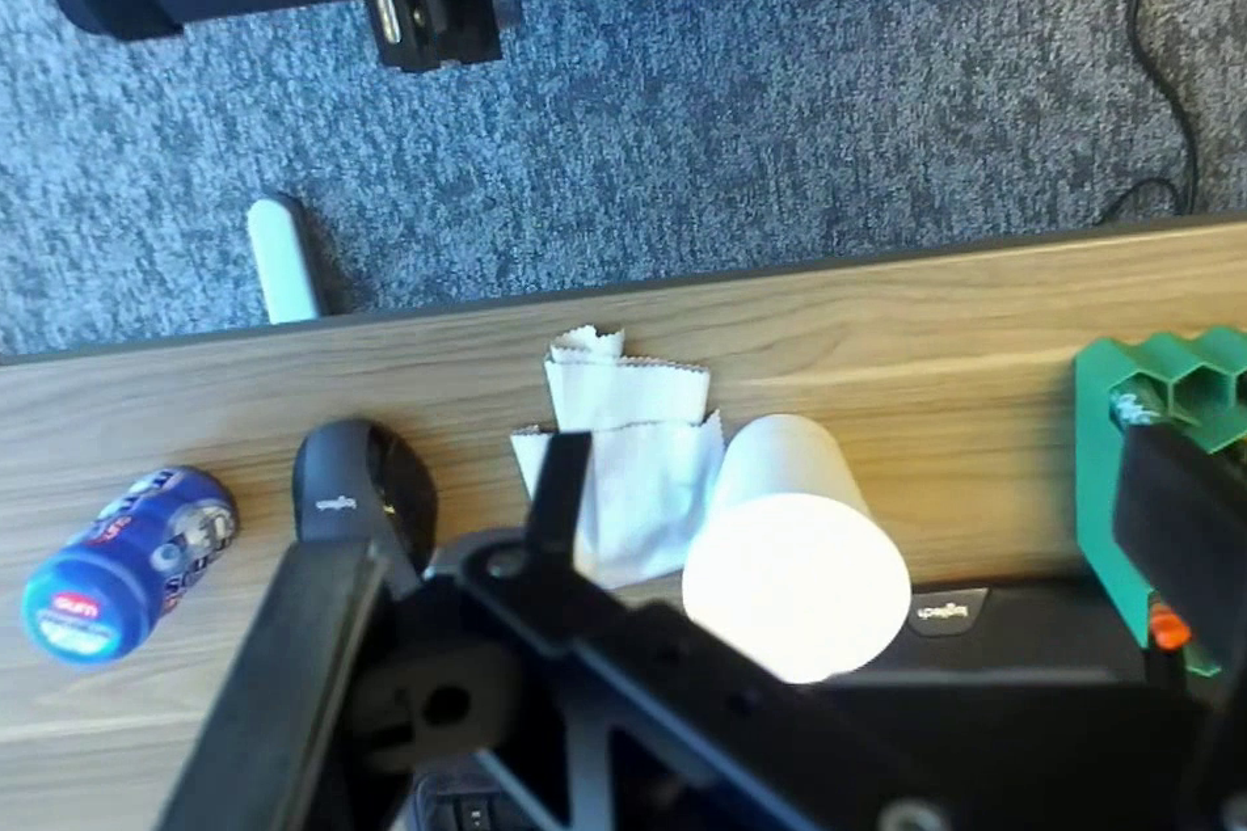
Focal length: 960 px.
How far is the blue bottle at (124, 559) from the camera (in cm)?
43.4
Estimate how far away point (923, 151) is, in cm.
112.1
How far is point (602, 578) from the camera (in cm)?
49.7
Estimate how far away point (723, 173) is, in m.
1.15
